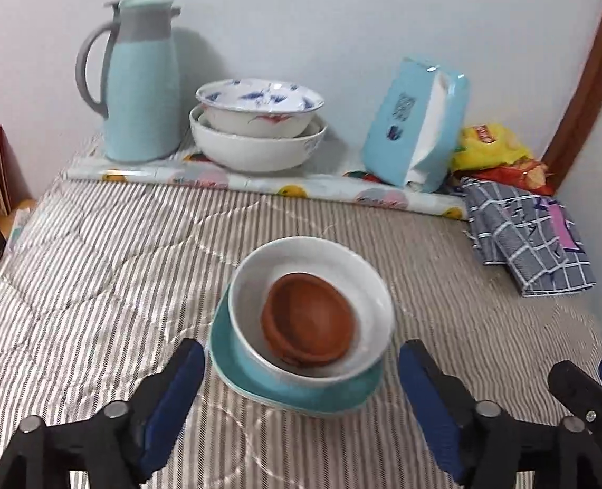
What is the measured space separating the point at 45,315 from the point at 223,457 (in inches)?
8.72

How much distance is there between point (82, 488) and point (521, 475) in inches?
15.59

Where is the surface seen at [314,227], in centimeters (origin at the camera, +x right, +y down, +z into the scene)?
(1.6, -2.1, 39.9)

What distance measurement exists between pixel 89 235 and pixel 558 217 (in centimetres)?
72.2

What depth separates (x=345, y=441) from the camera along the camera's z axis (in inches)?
8.84

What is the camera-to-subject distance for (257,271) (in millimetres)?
245

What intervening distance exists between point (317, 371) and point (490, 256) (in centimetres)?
33.0

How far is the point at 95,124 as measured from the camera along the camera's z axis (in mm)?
506

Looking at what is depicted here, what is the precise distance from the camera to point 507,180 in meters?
0.493

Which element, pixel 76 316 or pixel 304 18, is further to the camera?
pixel 304 18

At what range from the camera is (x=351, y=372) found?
0.201 meters

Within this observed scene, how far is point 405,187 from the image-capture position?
0.468 metres

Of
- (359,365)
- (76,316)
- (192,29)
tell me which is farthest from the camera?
(192,29)

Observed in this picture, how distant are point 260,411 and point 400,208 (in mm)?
332

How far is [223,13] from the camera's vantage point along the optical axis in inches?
16.23

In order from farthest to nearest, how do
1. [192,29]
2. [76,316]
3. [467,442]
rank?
[192,29] → [76,316] → [467,442]

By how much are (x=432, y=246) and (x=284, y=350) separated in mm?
294

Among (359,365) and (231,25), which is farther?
(231,25)

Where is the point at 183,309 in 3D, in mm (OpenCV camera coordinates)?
(-110, 61, 286)

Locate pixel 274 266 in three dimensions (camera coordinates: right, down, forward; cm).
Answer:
(-2.1, 1.8, 25.6)

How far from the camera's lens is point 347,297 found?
0.260 meters

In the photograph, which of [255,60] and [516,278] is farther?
[255,60]

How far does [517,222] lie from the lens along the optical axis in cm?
42.5
